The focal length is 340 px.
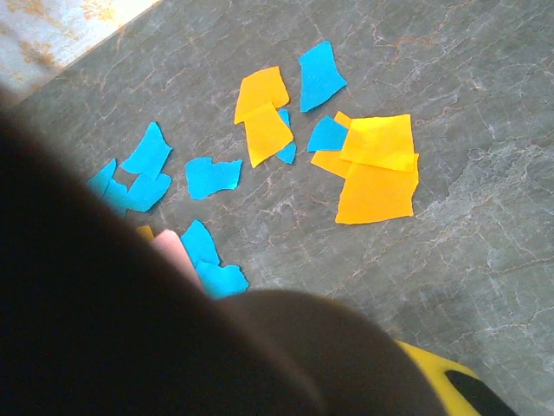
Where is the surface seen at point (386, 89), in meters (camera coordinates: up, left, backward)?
(0.103, -0.095, -0.301)

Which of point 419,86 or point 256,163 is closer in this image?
point 419,86

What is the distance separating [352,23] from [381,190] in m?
0.177

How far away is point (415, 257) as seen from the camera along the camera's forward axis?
25.6cm

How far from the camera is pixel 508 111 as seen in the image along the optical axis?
25.3 centimetres

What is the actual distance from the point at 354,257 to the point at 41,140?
1.763ft

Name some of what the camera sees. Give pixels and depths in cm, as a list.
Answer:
- scraps (376, 169): 28.6 cm

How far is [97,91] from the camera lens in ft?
1.648

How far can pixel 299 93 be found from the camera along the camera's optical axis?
0.341 meters

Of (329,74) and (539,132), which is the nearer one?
(539,132)

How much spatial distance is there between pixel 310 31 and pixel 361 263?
0.808ft

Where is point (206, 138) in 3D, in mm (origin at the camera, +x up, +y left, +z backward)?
(75, 83, -381)

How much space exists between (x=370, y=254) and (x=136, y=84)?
39.1 cm

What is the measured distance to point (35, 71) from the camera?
57.0cm

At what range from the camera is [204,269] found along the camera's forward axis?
13.15 inches

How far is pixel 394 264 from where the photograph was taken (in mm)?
262

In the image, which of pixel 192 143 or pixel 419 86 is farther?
pixel 192 143

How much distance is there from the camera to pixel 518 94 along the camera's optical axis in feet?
0.832
